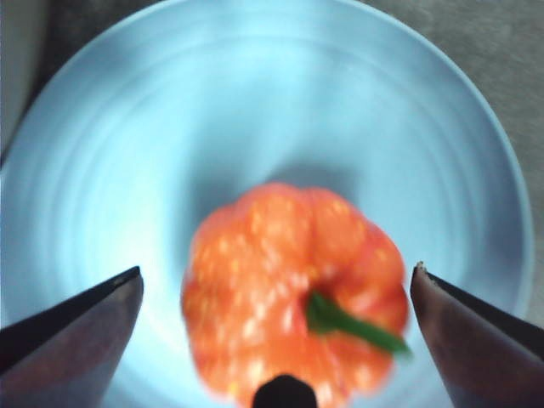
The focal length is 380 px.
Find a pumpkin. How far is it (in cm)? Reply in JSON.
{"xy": [292, 289], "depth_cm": 11.3}
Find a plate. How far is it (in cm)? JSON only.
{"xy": [254, 102], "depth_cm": 16.5}
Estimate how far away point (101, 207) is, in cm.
16.6
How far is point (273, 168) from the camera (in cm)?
16.8
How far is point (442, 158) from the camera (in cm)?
16.3
